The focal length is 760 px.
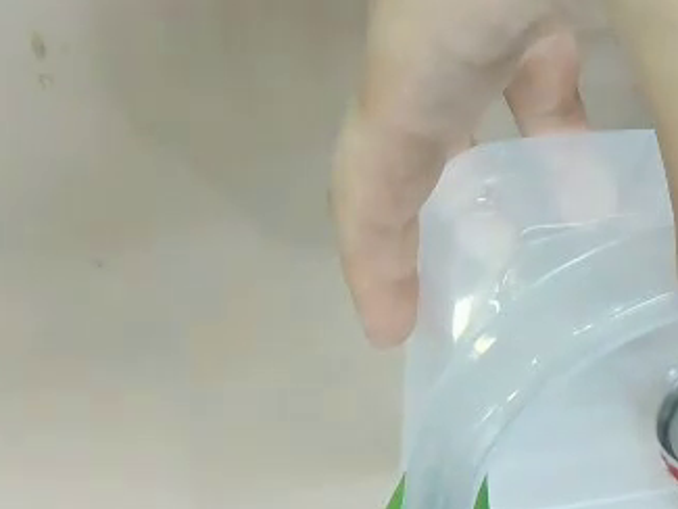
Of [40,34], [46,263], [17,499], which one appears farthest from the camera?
[17,499]

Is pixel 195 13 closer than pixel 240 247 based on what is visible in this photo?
Yes

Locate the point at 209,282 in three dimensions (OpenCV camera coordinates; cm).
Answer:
(-5.5, 1.1, 31.6)

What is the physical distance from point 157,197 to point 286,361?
9.5 cm

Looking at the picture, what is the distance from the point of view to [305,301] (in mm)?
327

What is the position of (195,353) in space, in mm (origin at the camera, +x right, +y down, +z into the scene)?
(-64, 43, 328)

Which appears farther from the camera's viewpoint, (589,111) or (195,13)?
(589,111)

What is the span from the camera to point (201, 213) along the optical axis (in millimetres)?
304

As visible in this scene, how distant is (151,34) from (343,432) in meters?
0.20

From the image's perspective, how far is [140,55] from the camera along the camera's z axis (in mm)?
275

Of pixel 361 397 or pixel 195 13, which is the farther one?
pixel 361 397

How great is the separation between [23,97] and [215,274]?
108 mm

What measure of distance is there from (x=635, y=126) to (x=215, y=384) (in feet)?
0.73

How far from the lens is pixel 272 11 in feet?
0.91

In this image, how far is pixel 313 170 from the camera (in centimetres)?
30.4

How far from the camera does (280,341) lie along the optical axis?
1.091 ft

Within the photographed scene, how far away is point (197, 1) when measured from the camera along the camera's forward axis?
0.887 feet

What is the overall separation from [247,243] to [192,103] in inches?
2.46

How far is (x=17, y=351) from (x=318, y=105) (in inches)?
6.61

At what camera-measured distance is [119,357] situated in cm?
32.3

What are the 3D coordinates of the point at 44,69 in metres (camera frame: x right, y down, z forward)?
(-0.113, -0.072, 0.270)

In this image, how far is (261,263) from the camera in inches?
12.48

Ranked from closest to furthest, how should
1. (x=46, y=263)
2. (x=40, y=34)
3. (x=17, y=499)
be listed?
(x=40, y=34) < (x=46, y=263) < (x=17, y=499)
